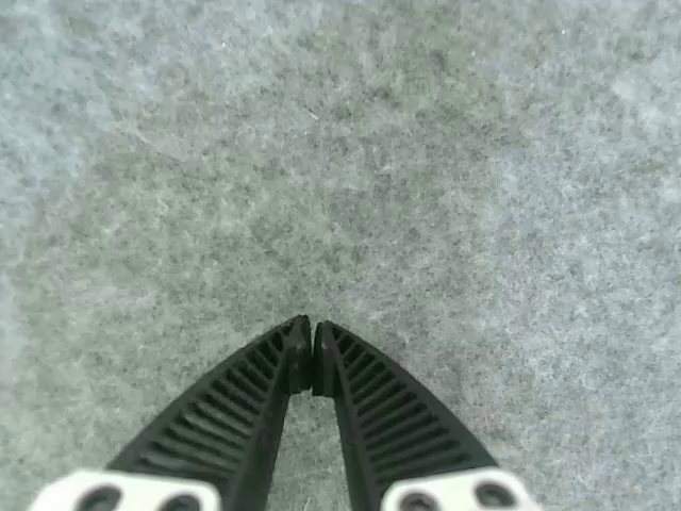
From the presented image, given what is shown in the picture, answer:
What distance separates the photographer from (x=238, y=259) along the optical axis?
0.156 meters

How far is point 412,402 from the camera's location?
97mm

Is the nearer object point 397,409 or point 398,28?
point 397,409

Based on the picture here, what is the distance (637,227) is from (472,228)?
0.057 metres

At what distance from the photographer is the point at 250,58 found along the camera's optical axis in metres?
0.154

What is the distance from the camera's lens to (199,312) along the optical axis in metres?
0.155

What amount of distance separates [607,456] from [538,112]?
0.119 meters

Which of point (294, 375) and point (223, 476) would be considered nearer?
point (223, 476)

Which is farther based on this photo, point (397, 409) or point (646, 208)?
point (646, 208)

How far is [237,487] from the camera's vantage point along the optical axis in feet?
0.254

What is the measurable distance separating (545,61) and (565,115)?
20mm

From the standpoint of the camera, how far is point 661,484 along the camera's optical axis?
16.5 cm

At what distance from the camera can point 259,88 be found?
155 mm

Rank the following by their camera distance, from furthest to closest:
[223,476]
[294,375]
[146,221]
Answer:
1. [146,221]
2. [294,375]
3. [223,476]

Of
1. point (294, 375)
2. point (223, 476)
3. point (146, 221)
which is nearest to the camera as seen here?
point (223, 476)

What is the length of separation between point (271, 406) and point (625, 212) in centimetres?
13.7

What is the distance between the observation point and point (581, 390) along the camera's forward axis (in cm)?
16.5

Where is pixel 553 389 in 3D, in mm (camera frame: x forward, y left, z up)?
(164, -74, -47)

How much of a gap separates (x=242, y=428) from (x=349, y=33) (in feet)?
0.410

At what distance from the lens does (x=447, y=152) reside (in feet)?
0.533

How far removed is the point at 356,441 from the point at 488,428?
9.0 centimetres

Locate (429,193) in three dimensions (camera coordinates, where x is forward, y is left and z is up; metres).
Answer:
(0.161, -0.031, 0.019)

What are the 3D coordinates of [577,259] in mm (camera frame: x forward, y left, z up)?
(165, -82, -3)
